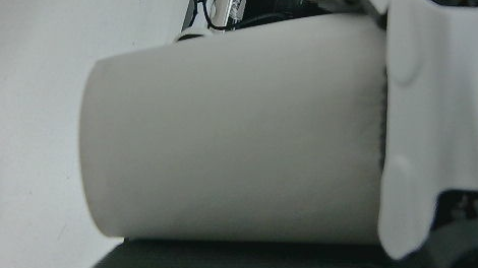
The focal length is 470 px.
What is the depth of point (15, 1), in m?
0.215
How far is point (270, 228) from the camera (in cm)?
11.1
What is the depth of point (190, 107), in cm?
11.3
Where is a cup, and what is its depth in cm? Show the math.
Pixel: (240, 160)
Edge pixels: (79, 123), (379, 129)
Size in pixels = √((379 - 79)² + (129 - 123)²) = 300 px
True size ≈ 7.5 cm
Distance = focal length · true size / size in pixels = 470 · 7.5 / 300 = 11.8 cm
